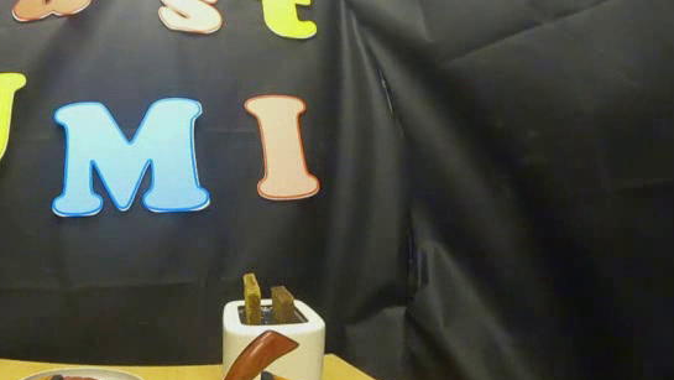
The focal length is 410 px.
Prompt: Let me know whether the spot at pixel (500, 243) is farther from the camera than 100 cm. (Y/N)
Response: N

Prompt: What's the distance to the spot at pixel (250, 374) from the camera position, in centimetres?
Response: about 26.2 cm

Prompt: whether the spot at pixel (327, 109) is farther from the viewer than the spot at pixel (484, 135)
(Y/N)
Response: Y

